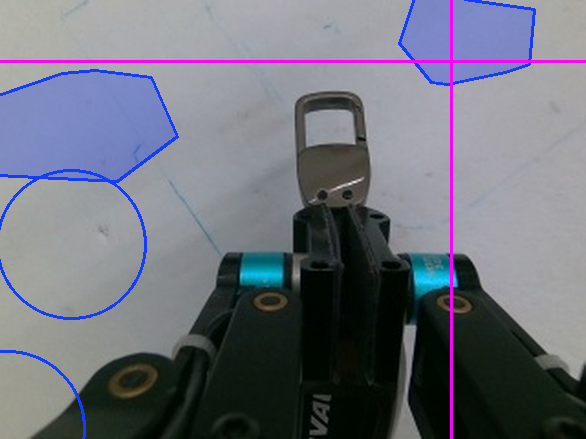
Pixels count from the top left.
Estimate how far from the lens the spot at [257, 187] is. It's about 15.7 centimeters away.
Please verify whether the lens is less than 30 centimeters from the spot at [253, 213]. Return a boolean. true
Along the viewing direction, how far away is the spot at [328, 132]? Depth: 15.9 centimeters.
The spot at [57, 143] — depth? I'd estimate 16.1 centimeters.
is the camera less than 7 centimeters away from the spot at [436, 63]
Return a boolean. false
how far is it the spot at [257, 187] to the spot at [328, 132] roughly 3.6 centimeters
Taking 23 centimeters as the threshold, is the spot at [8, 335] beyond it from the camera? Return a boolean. false
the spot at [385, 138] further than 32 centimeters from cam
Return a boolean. false
